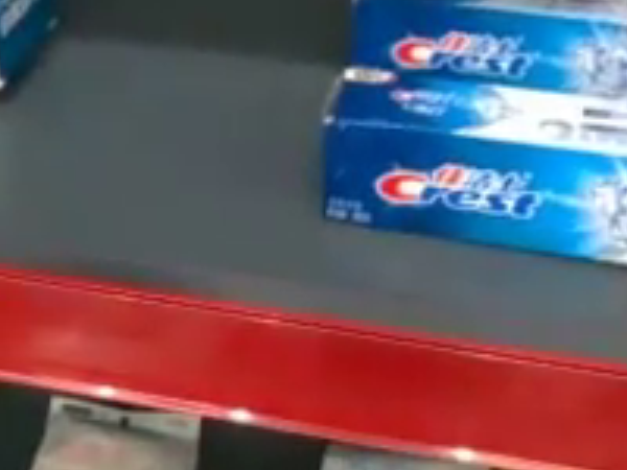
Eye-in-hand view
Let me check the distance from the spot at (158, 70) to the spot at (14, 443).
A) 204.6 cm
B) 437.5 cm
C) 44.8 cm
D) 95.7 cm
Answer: C
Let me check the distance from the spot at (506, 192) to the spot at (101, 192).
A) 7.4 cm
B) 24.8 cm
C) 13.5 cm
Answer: C
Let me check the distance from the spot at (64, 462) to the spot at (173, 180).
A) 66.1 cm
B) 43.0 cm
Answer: B
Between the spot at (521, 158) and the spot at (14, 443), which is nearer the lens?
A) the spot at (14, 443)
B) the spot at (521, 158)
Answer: B
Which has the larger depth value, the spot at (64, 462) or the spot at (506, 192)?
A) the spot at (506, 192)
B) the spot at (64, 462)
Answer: B
